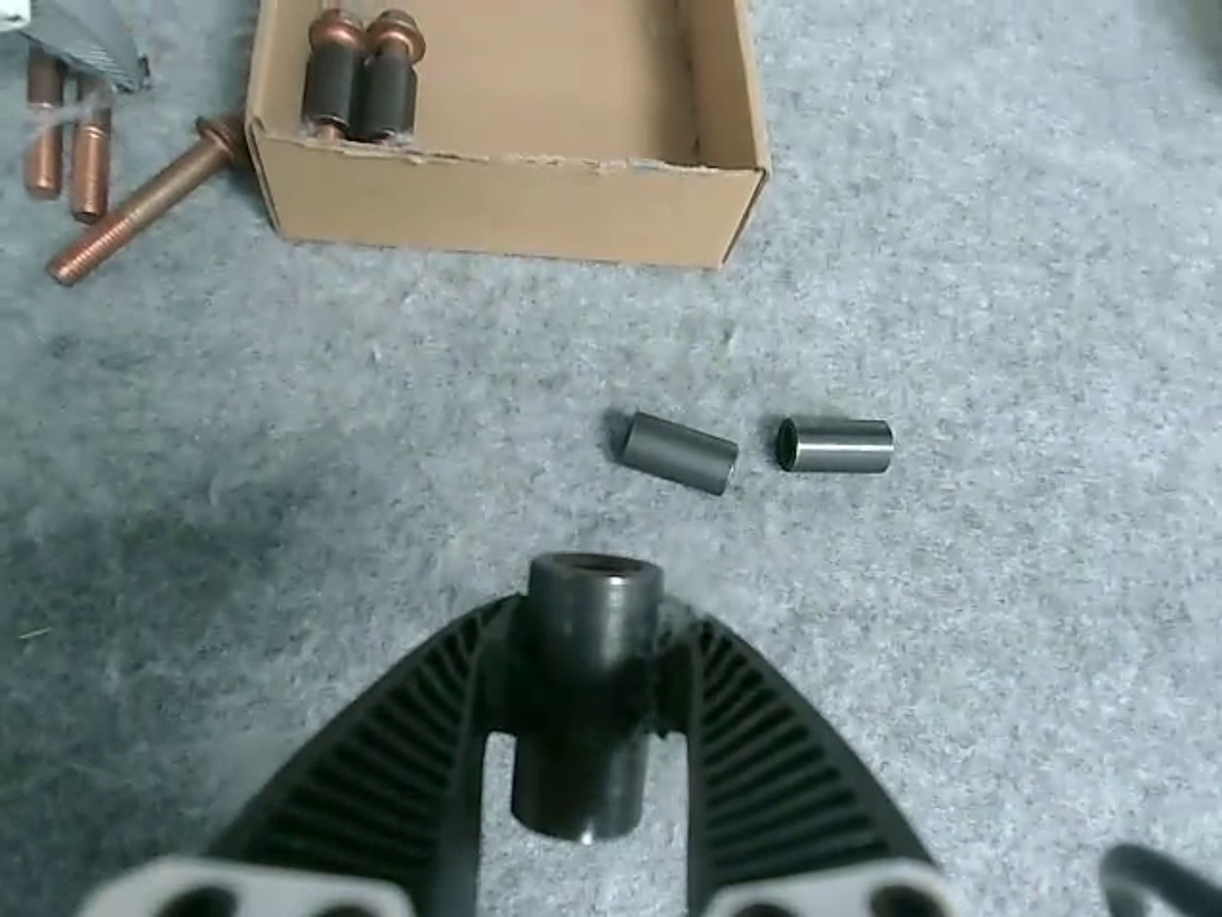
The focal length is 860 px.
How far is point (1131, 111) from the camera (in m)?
0.408
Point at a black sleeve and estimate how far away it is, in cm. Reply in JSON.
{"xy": [594, 717], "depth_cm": 10.7}
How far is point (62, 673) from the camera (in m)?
0.218
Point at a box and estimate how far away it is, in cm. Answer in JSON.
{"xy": [506, 182], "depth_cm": 26.0}
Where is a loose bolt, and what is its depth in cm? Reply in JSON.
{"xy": [144, 191], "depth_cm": 26.7}
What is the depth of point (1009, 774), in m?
0.262
